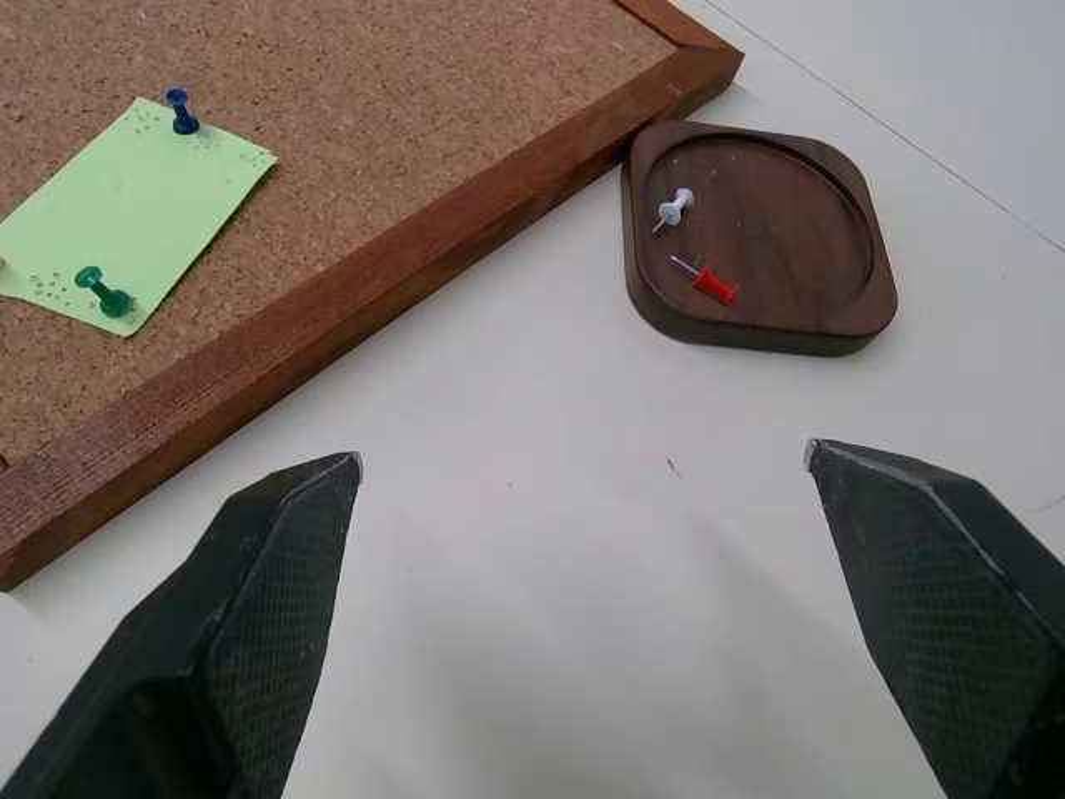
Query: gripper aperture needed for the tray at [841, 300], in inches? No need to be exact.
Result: 4 inches
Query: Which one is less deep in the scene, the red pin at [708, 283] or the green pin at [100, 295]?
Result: the green pin
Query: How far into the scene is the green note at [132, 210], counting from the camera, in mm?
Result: 188 millimeters
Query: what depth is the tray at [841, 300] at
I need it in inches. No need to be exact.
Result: 8 inches
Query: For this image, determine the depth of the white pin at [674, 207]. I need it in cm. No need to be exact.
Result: 21 centimeters
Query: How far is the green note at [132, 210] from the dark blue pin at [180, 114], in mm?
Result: 36 millimeters
